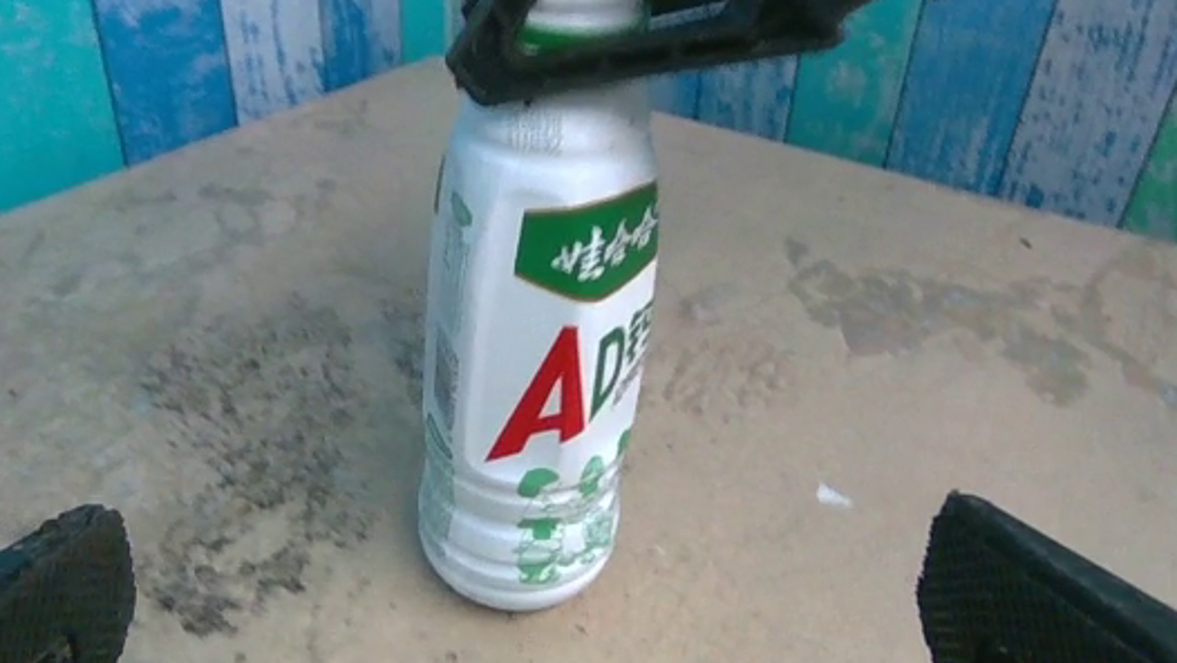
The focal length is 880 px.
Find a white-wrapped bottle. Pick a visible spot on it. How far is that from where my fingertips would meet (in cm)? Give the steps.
Where the fingertips would meet: at (524, 548), depth ≈ 9.5 cm
White-wrapped bottle: at (538, 357), depth ≈ 23.0 cm
Forward = object depth − fingertip depth = 23.0 − 9.5 = 13.5 cm
Right of the fingertips ≈ 0.4 cm
Down from the fingertips ≈ -0.4 cm
Straight-line distance = √(forward² + right² + down²) = √(13.5² + 0.4² + (-0.4)²) = 13.5 cm
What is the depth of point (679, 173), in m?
0.60
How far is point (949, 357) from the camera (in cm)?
42.1
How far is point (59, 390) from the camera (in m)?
0.37
